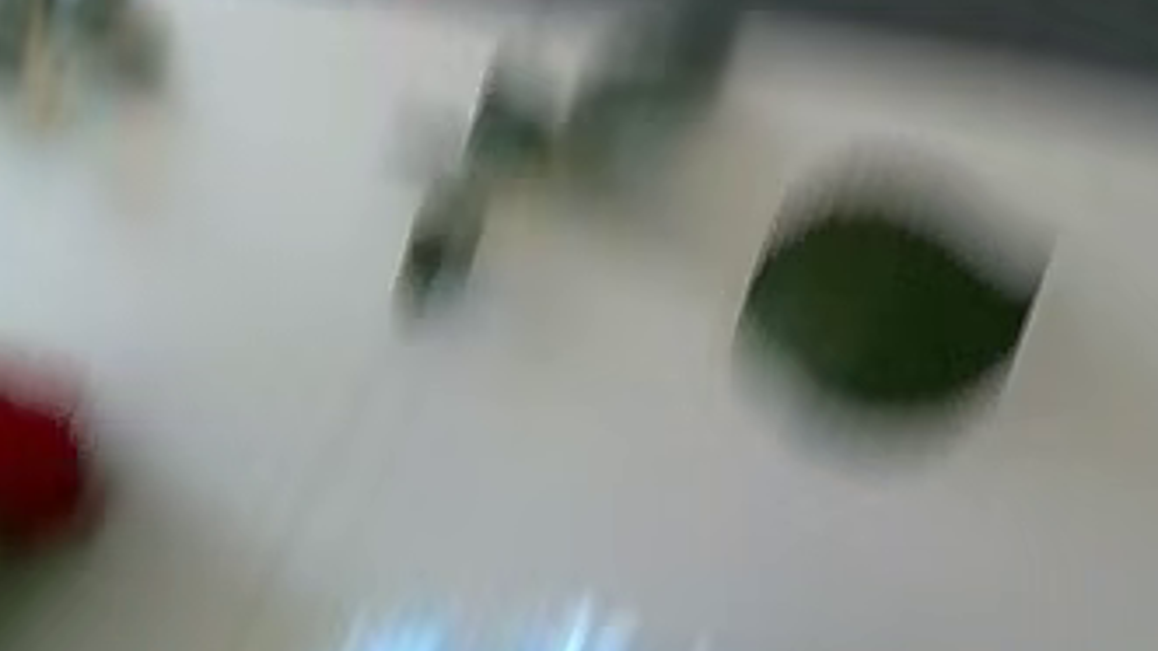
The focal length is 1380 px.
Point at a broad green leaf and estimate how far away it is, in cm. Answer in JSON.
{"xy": [851, 295], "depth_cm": 45.7}
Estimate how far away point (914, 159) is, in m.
0.502
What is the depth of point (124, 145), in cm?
57.6
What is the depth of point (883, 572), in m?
0.437
